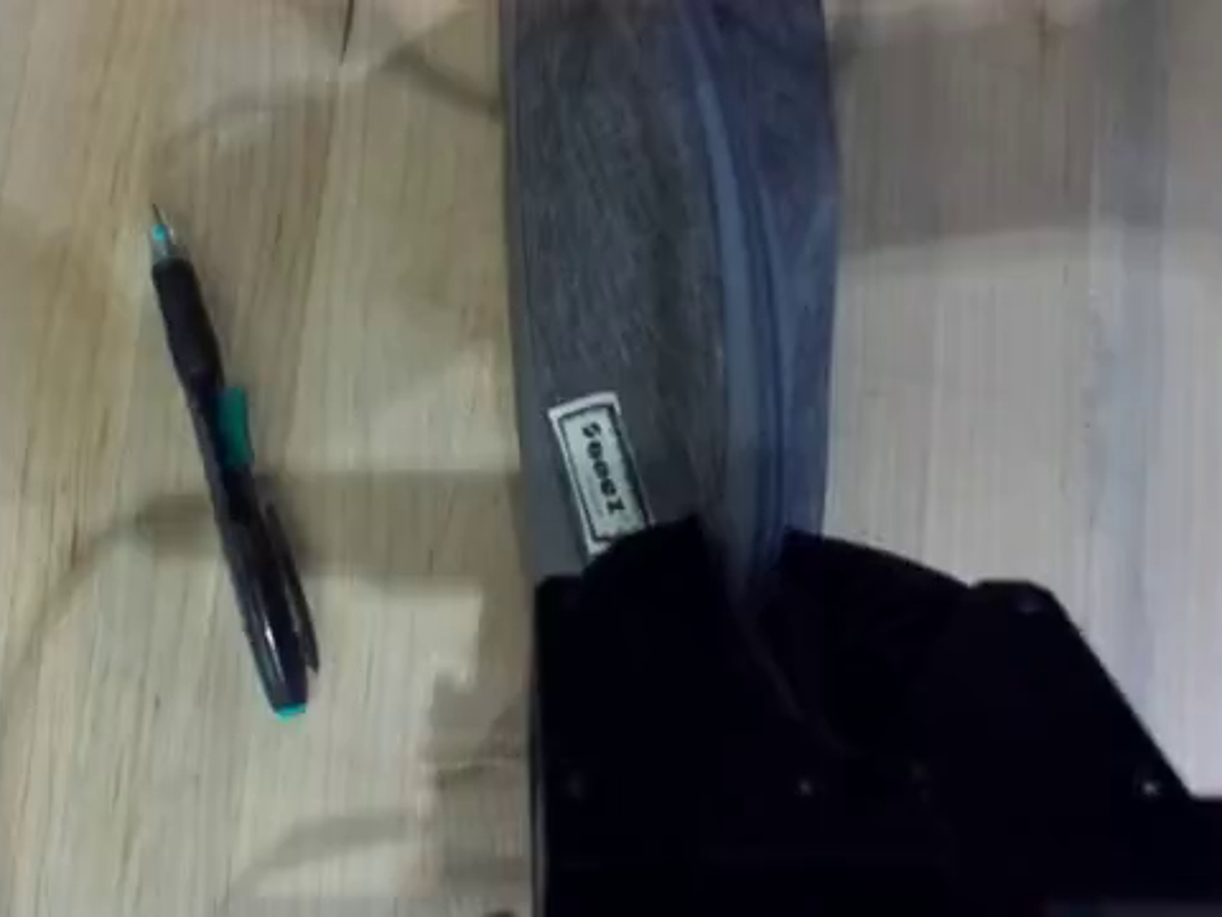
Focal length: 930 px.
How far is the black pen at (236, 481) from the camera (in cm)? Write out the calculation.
Real size ≈ 14.5 cm
Edge pixels: (161, 215), (302, 710)
Size in pixels = √((302 - 161)² + (710 - 215)²) = 515 px
Distance = focal length · real size / size in pixels = 930 · 14.5 / 515 = 26.2 cm
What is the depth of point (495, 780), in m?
0.25
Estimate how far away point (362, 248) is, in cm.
26.9
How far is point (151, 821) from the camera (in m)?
0.25
